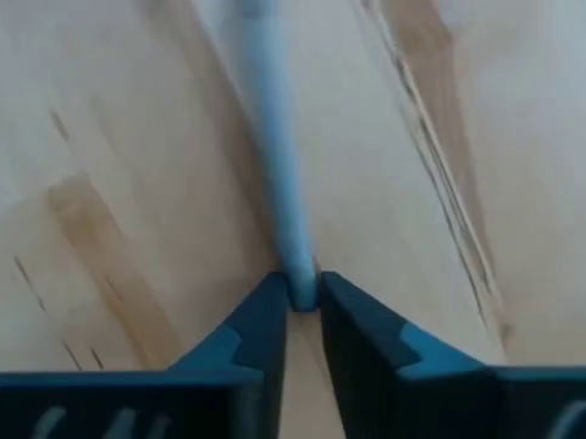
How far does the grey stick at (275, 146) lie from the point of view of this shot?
About 3.8 inches.
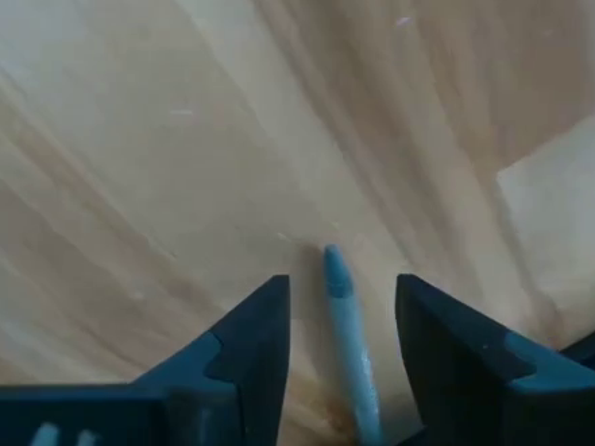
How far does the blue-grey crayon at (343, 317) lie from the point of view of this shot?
About 5.1 inches.
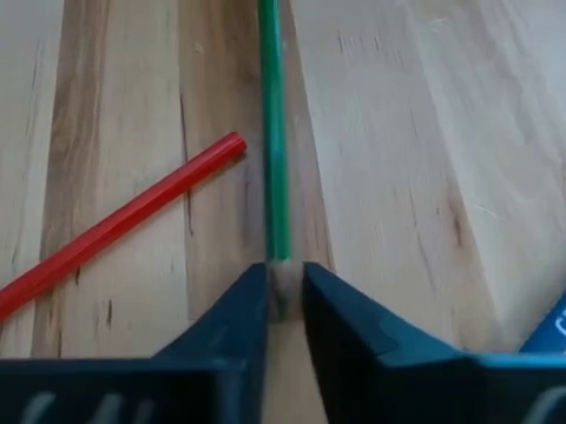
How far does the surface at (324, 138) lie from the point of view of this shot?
About 5.1 inches.
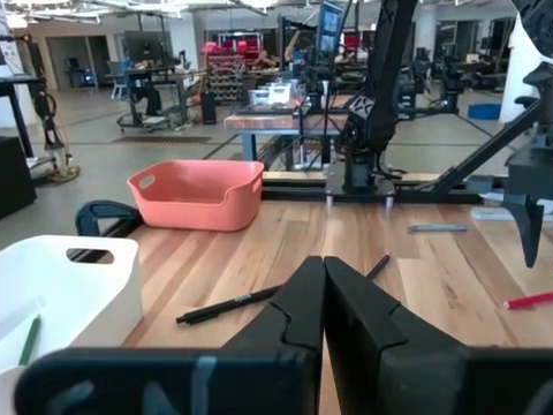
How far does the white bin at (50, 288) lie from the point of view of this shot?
About 16.8 inches.
